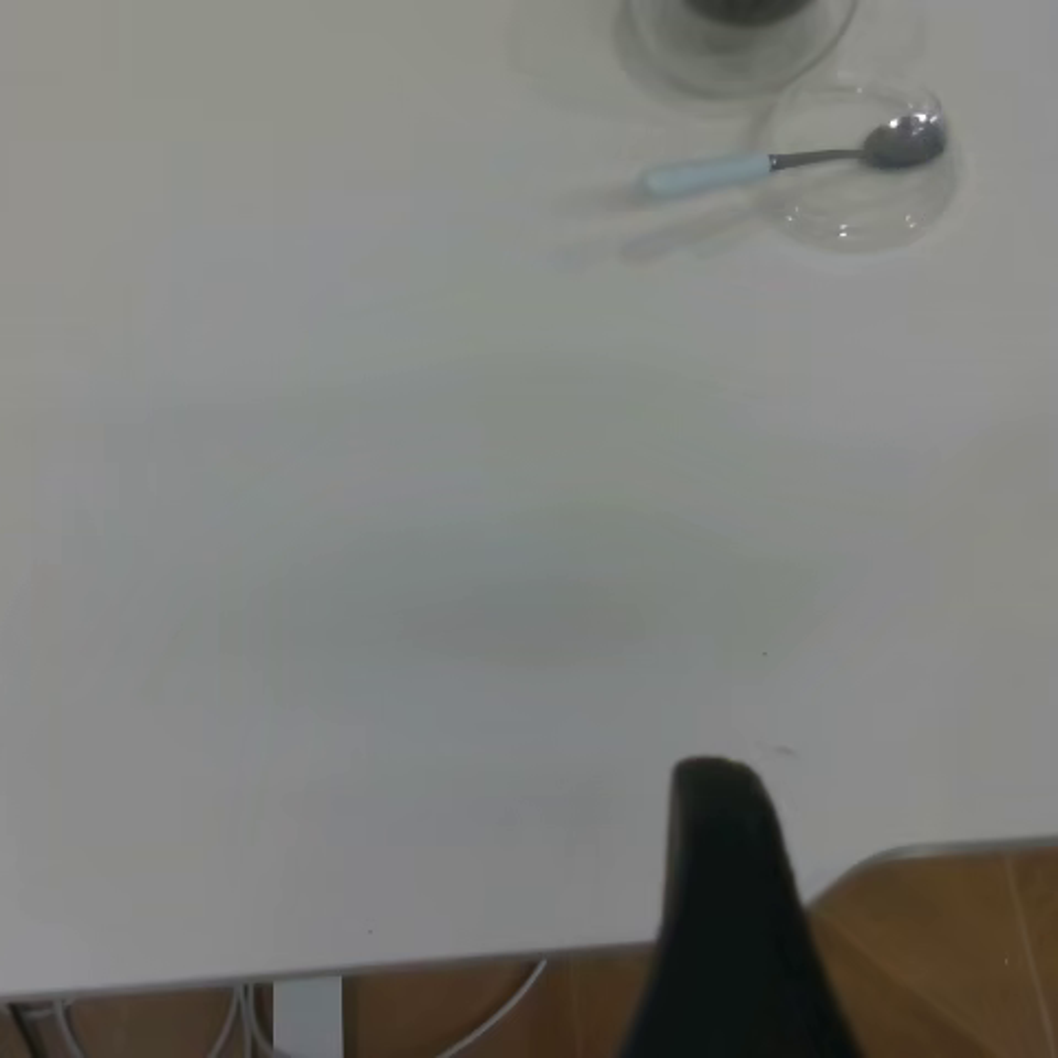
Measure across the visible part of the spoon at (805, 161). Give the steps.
Real span ≈ 13.0 cm
Edges: (649, 195), (947, 132)
Span in the image = √((947 - 649)² + (195 - 132)²) = 305 px
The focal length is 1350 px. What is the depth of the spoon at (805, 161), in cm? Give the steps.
Depth = focal length × real span / span in the image = 1350 × 13.0 / 305 = 57.5 cm
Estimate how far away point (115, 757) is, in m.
0.49
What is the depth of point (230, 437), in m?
0.54
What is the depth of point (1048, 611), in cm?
49.2
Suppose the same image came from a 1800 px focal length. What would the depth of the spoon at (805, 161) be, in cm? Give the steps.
Depth = focal length × real span / span in the image = 1800 × 13.0 / 305 = 76.7 cm
